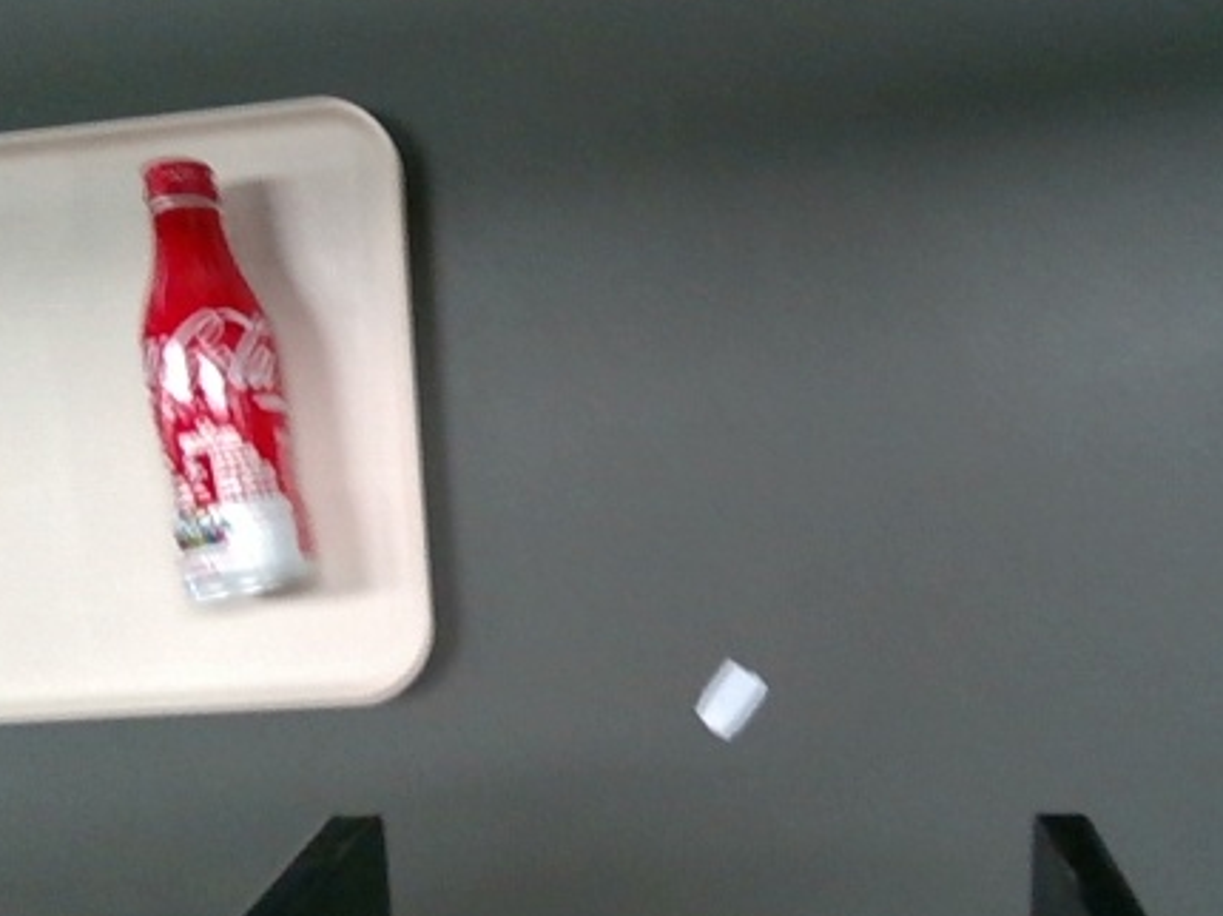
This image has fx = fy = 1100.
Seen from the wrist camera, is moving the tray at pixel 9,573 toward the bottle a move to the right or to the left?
right
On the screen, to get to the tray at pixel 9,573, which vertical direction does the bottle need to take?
down
